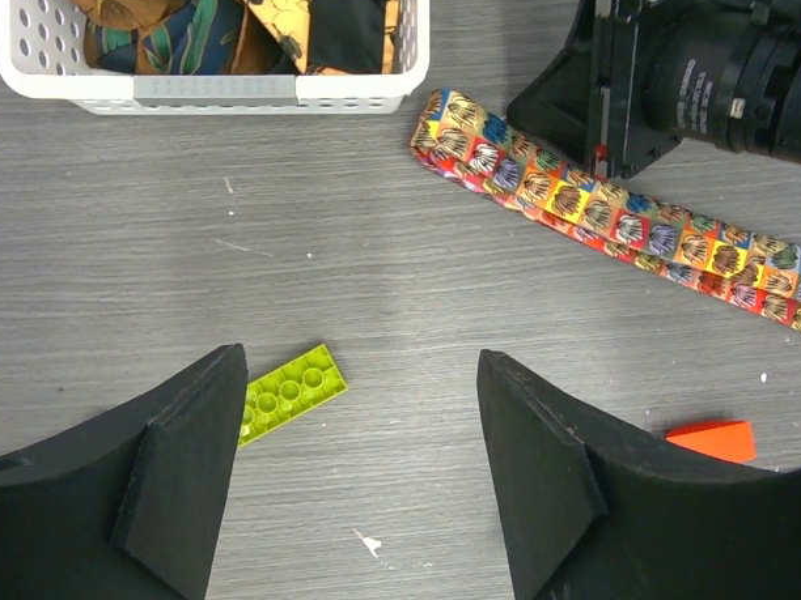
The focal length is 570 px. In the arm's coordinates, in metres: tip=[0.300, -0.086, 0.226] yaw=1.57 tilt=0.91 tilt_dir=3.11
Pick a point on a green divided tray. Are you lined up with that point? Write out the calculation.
Green divided tray: at (305, 383)
Going straight down, the gripper lands at: (351, 328)
Error right in the image ≈ -0.028 m
Error up in the image ≈ -0.033 m
Image right, in the arm's axes = (cos(yaw), sin(yaw)) = (cos(1.57), sin(1.57)) = (0.001, 1.000)
Image up, in the arm's axes = (-sin(yaw), cos(yaw)) = (-1.000, 0.001)
Move = error right · image right + error up · image up = -0.028 · (0.001, 1.000) + (-0.033) · (-1.000, 0.001) = (0.033, -0.028) m
Goal = tip + move = (0.300, -0.086) + (0.033, -0.028) = (0.333, -0.114) m
Distance to move = √(0.033² + (-0.028)²) = 0.043 m
Lined up (within 0.02 m)? 0.043 ≥ 0.02, so no
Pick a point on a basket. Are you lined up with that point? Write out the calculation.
Basket: at (39, 21)
Going straight down, the gripper lands at: (351, 328)
Error right in the image ≈ -0.164 m
Error up in the image ≈ 0.164 m
Image right, in the arm's axes = (cos(yaw), sin(yaw)) = (cos(1.57), sin(1.57)) = (0.001, 1.000)
Image up, in the arm's axes = (-sin(yaw), cos(yaw)) = (-1.000, 0.001)
Move = error right · image right + error up · image up = -0.164 · (0.001, 1.000) + 0.164 · (-1.000, 0.001) = (-0.164, -0.164) m
Goal = tip + move = (0.300, -0.086) + (-0.164, -0.164) = (0.136, -0.250) m
Distance to move = √((-0.164)² + (-0.164)²) = 0.232 m
Lined up (within 0.02 m)? 0.232 ≥ 0.02, so no
